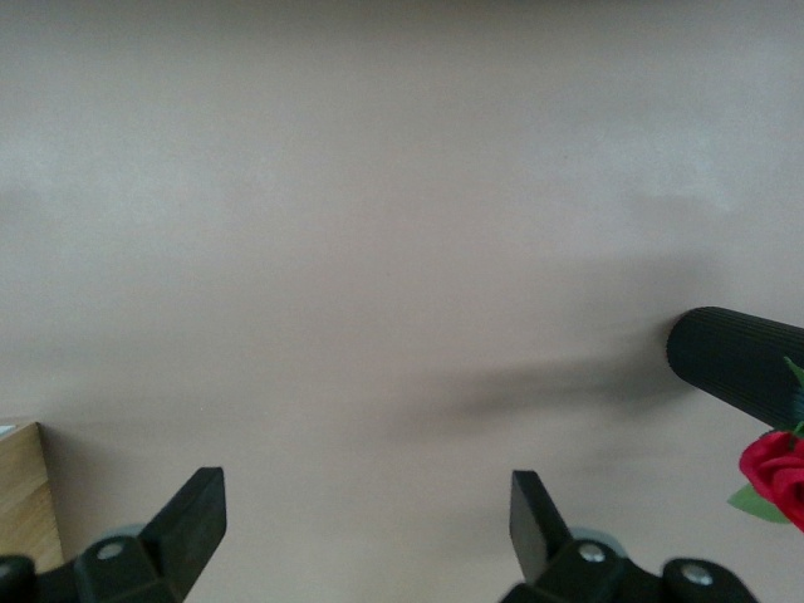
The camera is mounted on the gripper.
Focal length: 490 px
**If the left half of the photo were blacked out, could you still see the black ribbed cylinder @ column 736, row 364?**
Yes

**Turned upside down by a half turn, would the image show the black ribbed cylinder @ column 736, row 364 in its right half?**
No

